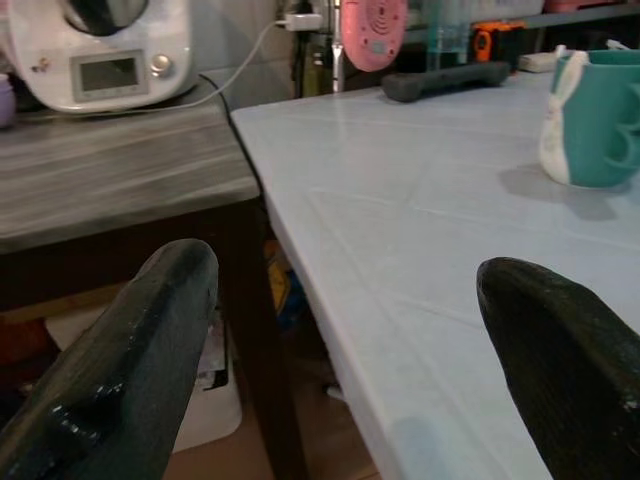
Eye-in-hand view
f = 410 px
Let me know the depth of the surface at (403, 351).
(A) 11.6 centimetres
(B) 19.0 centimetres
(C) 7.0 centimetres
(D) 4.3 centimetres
(B) 19.0 centimetres
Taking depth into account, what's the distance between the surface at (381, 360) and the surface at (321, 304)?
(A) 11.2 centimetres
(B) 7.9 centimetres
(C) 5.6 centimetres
(C) 5.6 centimetres
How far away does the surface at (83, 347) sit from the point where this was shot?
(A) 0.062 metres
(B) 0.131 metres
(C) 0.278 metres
(A) 0.062 metres
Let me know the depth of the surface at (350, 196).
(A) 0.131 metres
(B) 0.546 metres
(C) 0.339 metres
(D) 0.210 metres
(C) 0.339 metres
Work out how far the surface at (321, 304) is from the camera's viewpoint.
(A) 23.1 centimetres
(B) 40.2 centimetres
(A) 23.1 centimetres
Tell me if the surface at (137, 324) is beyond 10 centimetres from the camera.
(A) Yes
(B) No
(B) No
